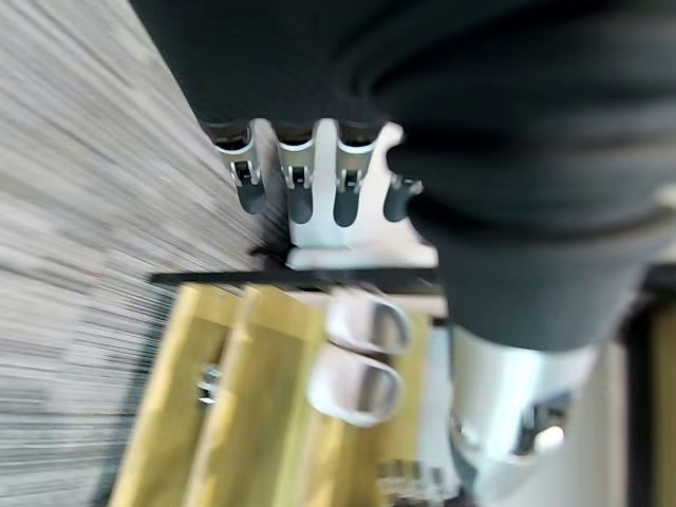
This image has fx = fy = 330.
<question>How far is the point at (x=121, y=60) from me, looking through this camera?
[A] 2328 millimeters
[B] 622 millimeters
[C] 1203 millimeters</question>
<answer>B</answer>
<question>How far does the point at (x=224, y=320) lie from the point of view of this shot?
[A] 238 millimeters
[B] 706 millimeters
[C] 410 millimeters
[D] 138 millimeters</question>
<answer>B</answer>
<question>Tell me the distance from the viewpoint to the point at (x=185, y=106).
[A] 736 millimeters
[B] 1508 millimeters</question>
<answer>A</answer>
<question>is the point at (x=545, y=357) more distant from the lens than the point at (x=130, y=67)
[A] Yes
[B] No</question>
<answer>B</answer>
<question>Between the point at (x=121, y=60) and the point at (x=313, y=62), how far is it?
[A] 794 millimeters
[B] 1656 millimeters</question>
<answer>A</answer>
